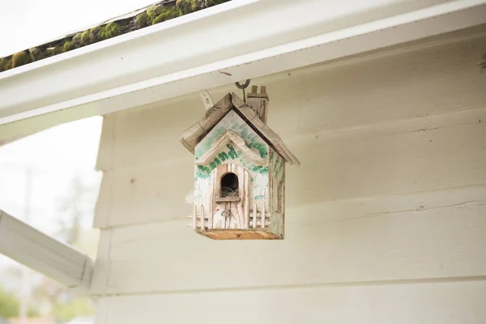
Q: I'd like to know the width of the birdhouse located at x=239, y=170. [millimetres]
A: I'd estimate 163 millimetres.
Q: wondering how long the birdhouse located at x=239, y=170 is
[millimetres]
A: Somewhere around 229 millimetres.
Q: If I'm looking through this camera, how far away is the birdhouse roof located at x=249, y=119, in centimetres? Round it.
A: About 148 centimetres.
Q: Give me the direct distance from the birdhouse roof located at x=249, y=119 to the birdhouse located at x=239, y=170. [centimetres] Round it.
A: Best guess: 8 centimetres.
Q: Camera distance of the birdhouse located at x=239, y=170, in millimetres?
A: Around 1465 millimetres.
